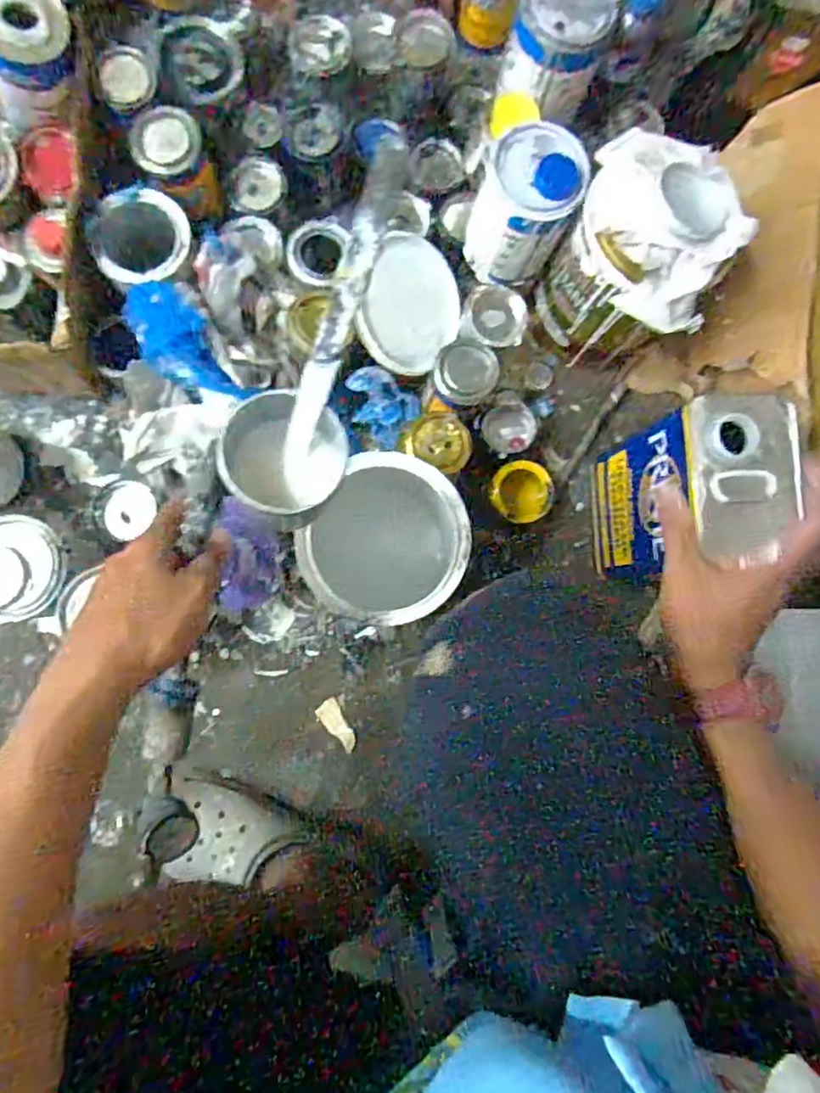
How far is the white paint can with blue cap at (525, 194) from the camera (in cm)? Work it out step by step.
Endpoints: (552, 123), (500, 284)
Physical size ≈ 18.8 cm
Apparent size = sqrt((552 - 500)^2 + (284 - 123)^2) = 169 px
Focal length ≈ 630 px
Distance from the camera = focal length * physical size / apparent size = 630 * 18.8 / 169 = 70.1 cm
